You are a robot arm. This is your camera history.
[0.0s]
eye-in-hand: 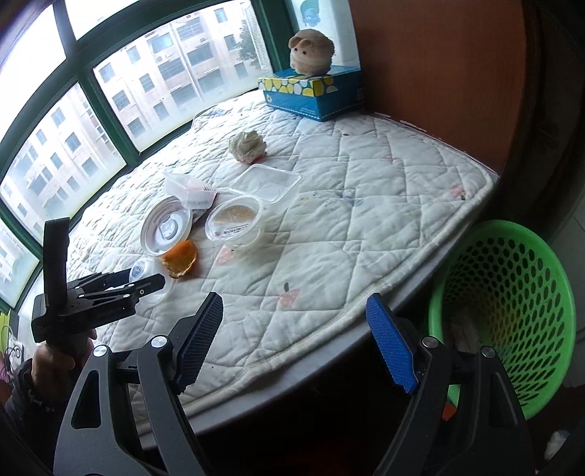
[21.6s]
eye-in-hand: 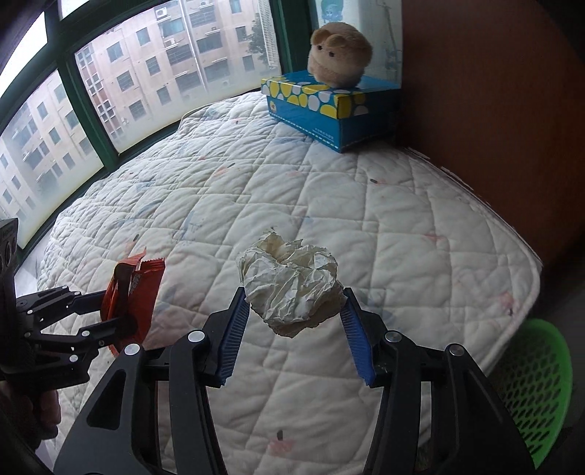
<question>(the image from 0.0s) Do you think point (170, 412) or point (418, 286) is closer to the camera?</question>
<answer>Point (170, 412)</answer>
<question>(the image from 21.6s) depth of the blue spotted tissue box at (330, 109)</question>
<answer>~25.5 centimetres</answer>
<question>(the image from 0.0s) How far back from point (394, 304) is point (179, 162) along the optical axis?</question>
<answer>~28.7 centimetres</answer>
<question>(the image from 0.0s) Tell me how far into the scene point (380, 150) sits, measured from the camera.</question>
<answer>~30.0 centimetres</answer>
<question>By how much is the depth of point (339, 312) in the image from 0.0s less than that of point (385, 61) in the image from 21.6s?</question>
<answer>44.1 centimetres</answer>
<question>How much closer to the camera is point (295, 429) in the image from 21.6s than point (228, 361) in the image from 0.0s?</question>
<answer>5.3 centimetres</answer>
